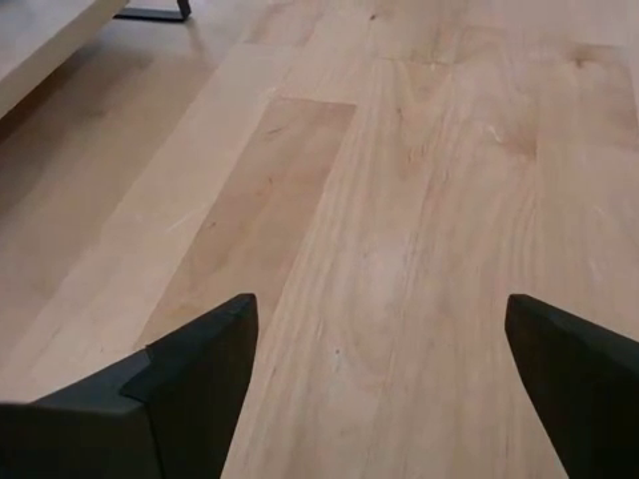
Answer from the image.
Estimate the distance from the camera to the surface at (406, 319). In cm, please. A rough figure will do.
16 centimetres.
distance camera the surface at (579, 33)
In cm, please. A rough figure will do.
25 centimetres.
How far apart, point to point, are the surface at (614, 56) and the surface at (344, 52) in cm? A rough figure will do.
15 centimetres.
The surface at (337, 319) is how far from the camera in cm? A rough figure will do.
16 centimetres.
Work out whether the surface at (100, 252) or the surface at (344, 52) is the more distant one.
The surface at (344, 52).
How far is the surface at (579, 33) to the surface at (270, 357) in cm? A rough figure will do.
26 centimetres.
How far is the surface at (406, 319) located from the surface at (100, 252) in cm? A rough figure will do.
13 centimetres.
